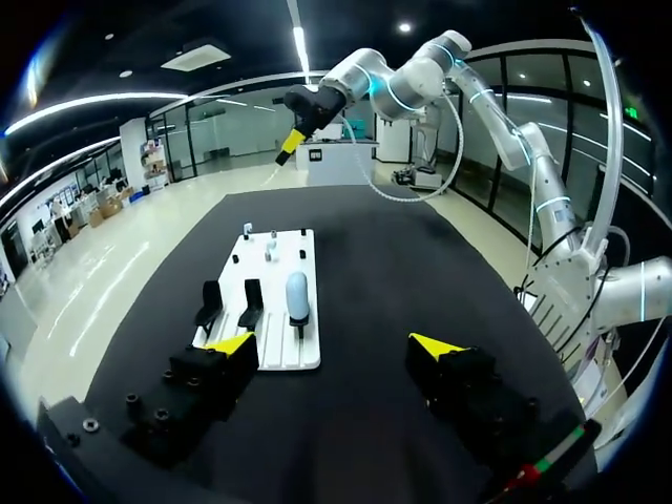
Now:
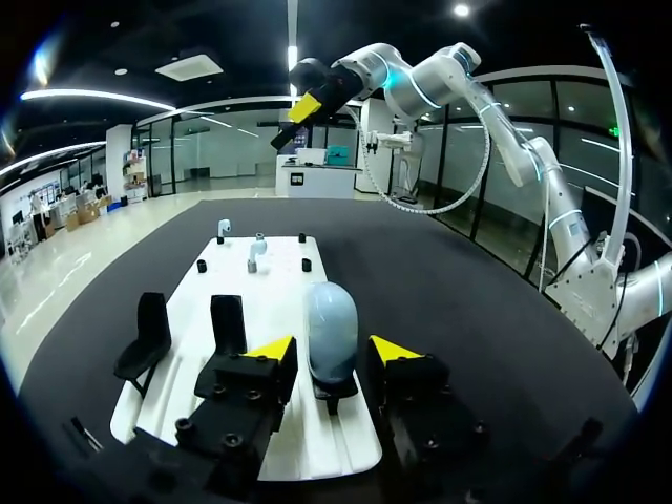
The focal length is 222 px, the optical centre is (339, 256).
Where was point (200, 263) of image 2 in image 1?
[234, 257]
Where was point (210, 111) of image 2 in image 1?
[223, 94]
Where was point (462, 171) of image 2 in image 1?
[478, 142]
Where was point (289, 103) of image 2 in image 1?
[302, 79]
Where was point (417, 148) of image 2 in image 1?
[433, 119]
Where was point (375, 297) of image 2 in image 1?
[344, 276]
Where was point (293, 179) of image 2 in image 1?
[312, 155]
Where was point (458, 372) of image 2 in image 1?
[381, 327]
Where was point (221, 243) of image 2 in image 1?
[246, 239]
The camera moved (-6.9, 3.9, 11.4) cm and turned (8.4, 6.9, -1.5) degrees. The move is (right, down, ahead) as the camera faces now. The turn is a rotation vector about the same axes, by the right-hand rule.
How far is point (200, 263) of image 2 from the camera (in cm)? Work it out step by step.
Same point in image 1: (234, 257)
Lens distortion: too large to triangulate
Depth by eye: about 21.7 cm
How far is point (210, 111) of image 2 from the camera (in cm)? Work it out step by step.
Same point in image 1: (223, 94)
Lens distortion: too large to triangulate
Depth by eye: about 360.1 cm
